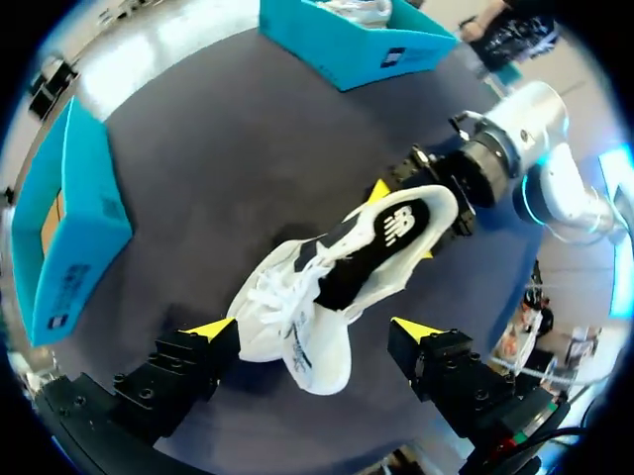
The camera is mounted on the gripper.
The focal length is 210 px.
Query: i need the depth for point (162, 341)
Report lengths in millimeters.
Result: ~62 mm.
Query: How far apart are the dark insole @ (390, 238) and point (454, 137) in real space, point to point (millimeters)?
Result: ~312 mm.
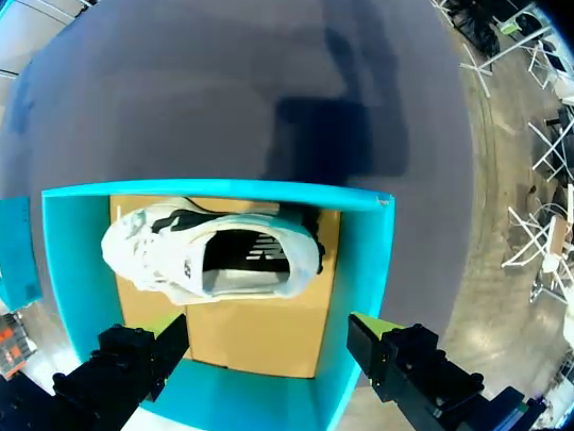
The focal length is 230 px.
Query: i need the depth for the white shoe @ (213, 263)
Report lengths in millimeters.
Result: ~237 mm.
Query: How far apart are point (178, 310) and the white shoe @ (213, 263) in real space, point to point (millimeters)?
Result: ~138 mm.
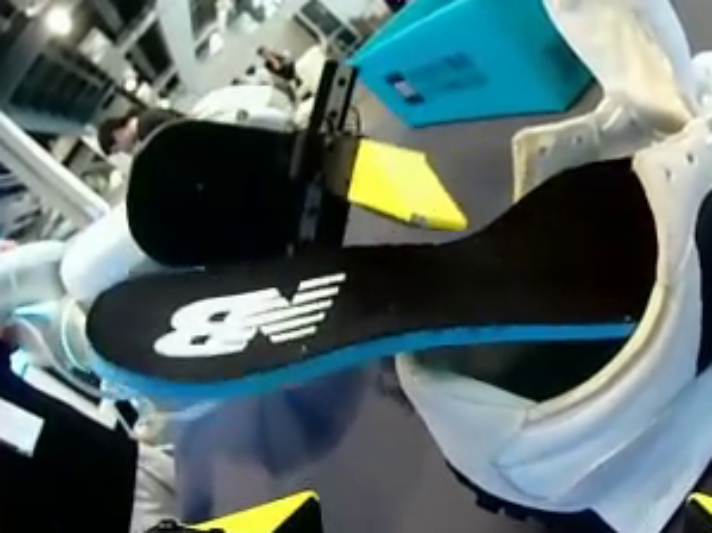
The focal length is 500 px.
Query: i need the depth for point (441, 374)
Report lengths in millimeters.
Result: ~154 mm.
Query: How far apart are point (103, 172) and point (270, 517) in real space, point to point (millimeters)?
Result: ~6995 mm.
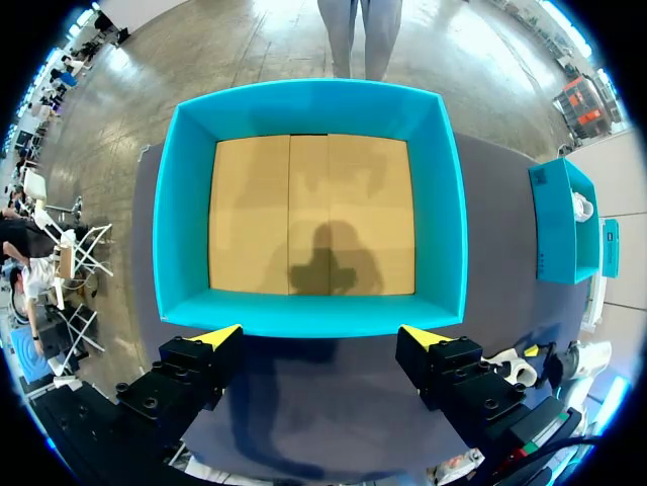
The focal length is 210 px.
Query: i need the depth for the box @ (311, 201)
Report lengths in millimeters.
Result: ~339 mm.
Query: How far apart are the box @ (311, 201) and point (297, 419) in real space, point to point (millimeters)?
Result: ~437 mm.
